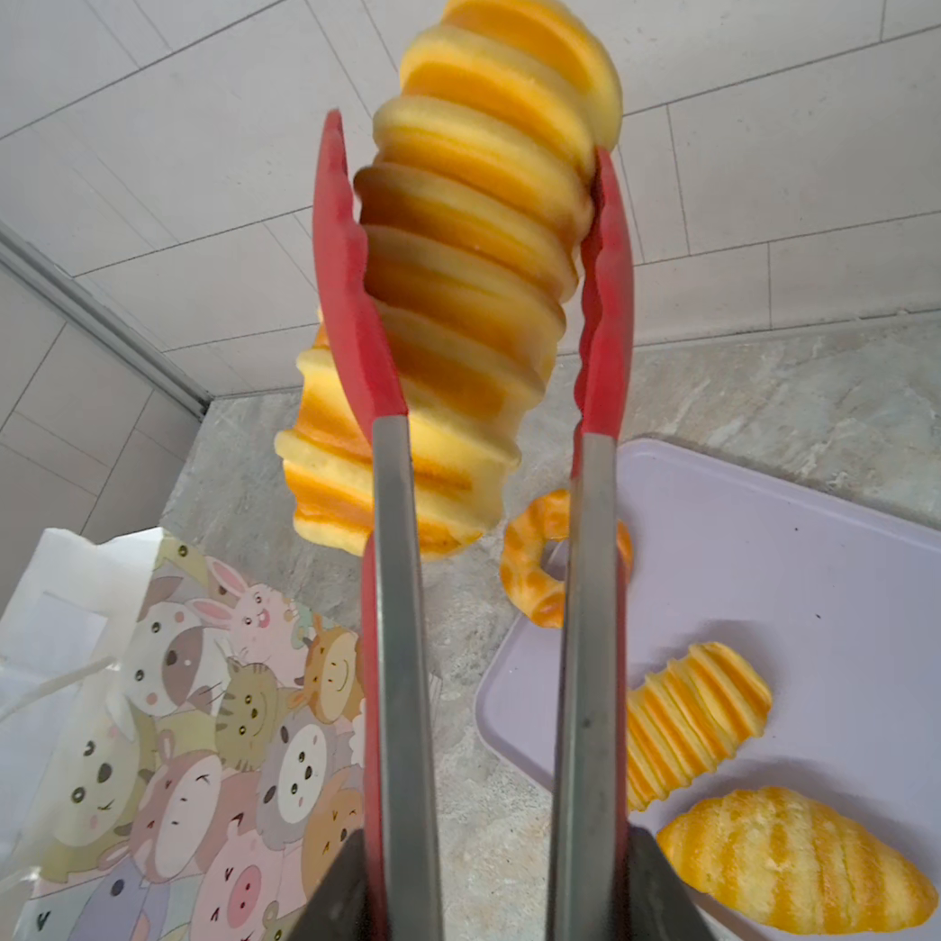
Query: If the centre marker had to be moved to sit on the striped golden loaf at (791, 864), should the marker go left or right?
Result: right
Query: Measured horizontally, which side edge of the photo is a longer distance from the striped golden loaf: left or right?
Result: left
